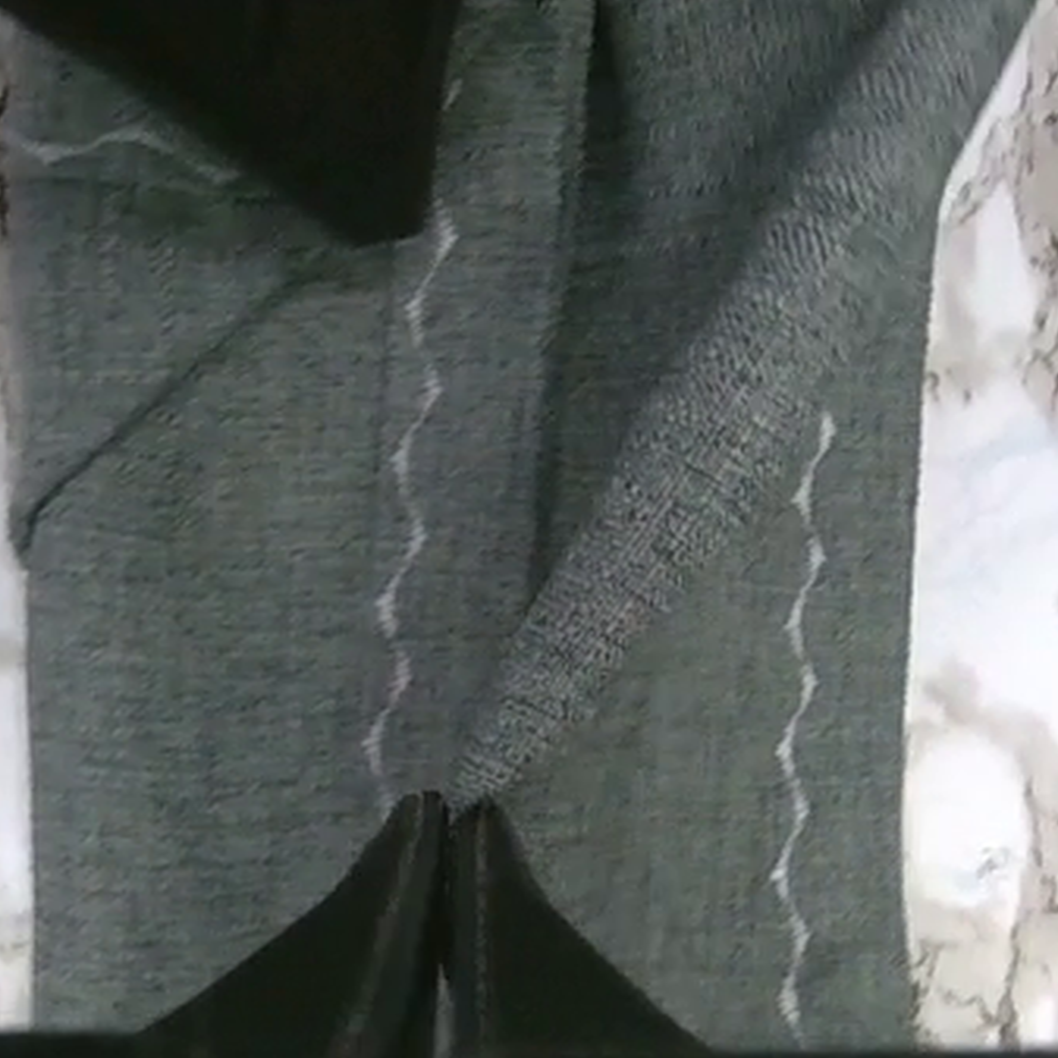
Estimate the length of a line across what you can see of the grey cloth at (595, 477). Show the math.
Physical size ≈ 14.6 cm
Endpoints: (20, 477), (915, 477)
Size in pixels = 915 - 20 = 895 px
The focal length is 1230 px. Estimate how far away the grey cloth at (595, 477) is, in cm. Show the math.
Distance from the camera = focal length · physical size / size in pixels = 1230 · 14.6 / 895 = 20.1 cm
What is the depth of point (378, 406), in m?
0.187
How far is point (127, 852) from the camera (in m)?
0.189
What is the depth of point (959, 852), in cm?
23.1
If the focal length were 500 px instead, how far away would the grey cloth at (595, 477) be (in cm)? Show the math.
Distance from the camera = focal length · physical size / size in pixels = 500 · 14.6 / 895 = 8.2 cm
